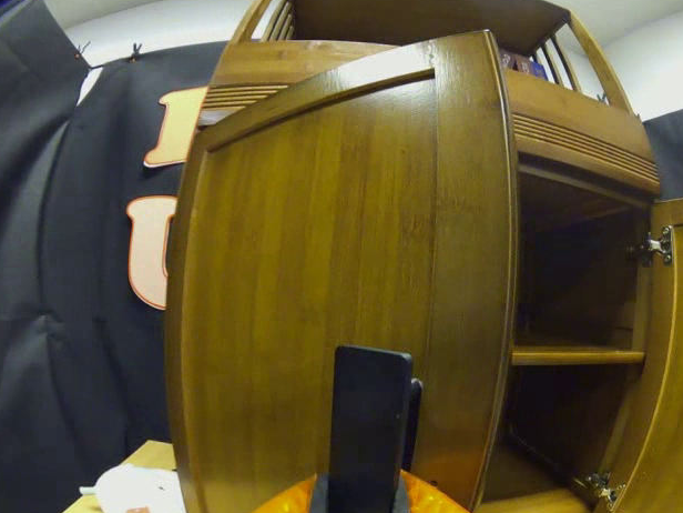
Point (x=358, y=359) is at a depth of 5.0 in.
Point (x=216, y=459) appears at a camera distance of 9.1 in.
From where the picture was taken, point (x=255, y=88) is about 13.0 in away.
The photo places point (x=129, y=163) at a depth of 33.5 in.
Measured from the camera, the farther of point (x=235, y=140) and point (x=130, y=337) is point (x=130, y=337).
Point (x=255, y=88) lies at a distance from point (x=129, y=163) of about 28.9 in.
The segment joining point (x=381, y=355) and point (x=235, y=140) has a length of 9.2 in.
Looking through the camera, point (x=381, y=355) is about 4.8 in away.
